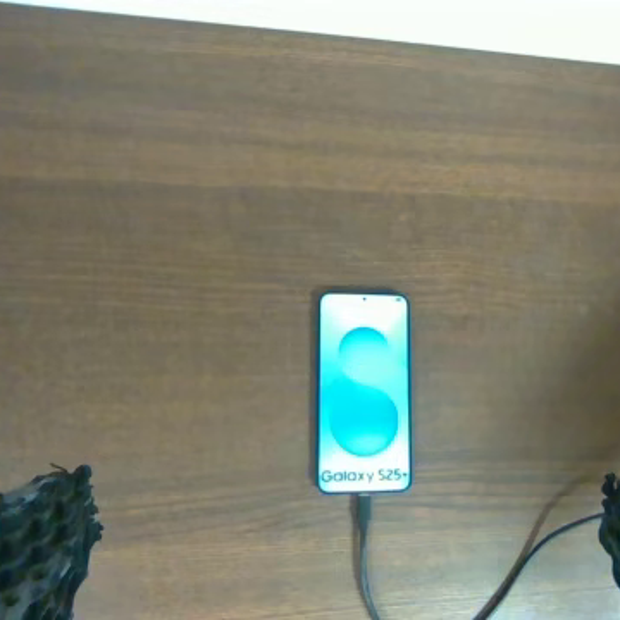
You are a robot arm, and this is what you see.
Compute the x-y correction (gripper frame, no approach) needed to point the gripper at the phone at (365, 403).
0.4 centimetres right, then 19.1 centimetres down

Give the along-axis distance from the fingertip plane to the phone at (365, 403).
around 29.8 centimetres

